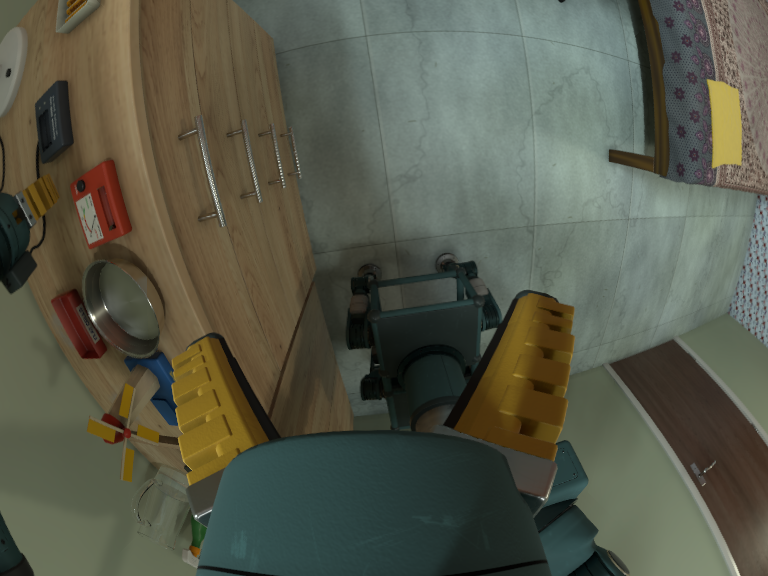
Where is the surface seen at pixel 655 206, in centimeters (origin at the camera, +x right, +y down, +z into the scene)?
(145.1, -43.5, 110.9)

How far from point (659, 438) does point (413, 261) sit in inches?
65.59

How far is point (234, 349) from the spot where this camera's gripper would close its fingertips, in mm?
415

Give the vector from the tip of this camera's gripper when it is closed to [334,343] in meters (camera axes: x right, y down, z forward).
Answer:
(-0.225, 0.236, 1.265)

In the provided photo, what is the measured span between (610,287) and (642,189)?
55.9cm

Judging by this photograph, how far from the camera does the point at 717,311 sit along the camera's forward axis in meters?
1.533

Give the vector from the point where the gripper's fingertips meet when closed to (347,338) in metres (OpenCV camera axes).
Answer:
(-0.097, 0.120, 0.727)

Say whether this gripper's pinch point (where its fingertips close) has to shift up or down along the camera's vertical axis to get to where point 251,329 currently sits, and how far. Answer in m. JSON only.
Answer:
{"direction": "down", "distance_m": 0.054}

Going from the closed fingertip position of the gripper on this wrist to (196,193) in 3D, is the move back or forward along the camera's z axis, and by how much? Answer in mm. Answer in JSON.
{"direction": "forward", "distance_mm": 261}

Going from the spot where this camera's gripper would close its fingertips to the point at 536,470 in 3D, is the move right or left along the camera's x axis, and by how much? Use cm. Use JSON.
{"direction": "right", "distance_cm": 3.4}

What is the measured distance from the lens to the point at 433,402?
63.1cm

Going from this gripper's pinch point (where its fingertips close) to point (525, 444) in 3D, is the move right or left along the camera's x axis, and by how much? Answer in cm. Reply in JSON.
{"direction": "right", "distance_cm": 3.5}

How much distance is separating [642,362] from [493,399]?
2.335 meters

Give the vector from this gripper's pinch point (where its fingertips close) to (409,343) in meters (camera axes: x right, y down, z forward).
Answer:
(0.073, 0.122, 0.660)

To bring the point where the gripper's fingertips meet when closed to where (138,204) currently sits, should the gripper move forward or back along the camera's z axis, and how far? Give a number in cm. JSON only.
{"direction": "forward", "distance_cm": 15.0}

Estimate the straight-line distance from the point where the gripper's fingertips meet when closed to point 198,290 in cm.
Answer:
35.9

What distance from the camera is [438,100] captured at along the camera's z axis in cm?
92.1

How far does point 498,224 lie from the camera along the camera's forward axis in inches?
45.23

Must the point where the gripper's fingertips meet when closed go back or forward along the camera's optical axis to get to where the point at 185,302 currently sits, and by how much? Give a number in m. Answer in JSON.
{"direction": "forward", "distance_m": 0.214}

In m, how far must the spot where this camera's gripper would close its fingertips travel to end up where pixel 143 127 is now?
0.362
